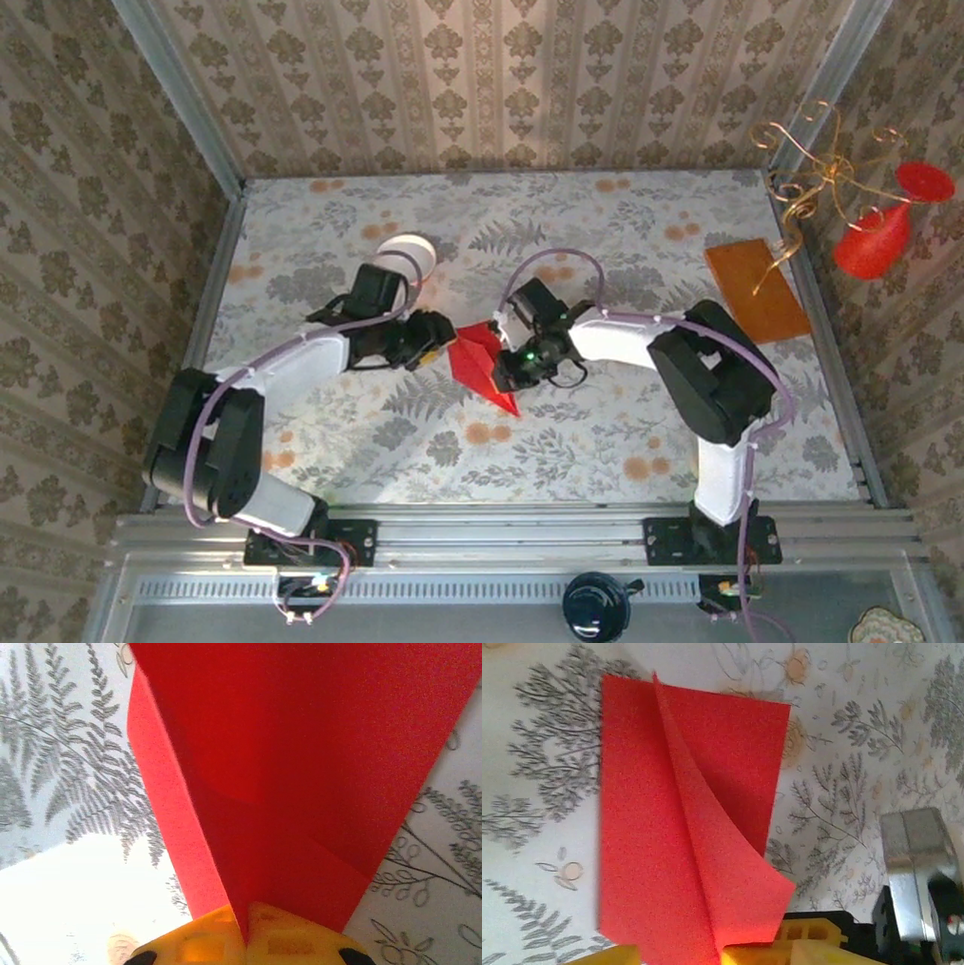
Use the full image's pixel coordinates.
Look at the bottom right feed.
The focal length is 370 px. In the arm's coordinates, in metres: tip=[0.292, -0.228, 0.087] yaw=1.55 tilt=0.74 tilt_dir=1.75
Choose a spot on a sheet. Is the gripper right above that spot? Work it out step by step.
Sheet: at (677, 834)
Spot straight below the gripper: (593, 872)
Gap right in the image ≈ 0.038 m
Gap up in the image ≈ 0.008 m
Image right, in the arm's axes = (cos(yaw), sin(yaw)) = (cos(1.55), sin(1.55)) = (0.021, 1.000)
Image up, in the arm's axes = (-sin(yaw), cos(yaw)) = (-1.000, 0.021)
Move = gap right × image right + gap up × image up = 0.038 × (0.021, 1.000) + 0.008 × (-1.000, 0.021) = (-0.007, 0.038) m
New position = tip + move = (0.292, -0.228) + (-0.007, 0.038) = (0.285, -0.190) m
Distance to move = √((-0.007)² + 0.038²) = 0.039 m
Lined up (within 0.02 m)? 0.039 ≥ 0.02, so no
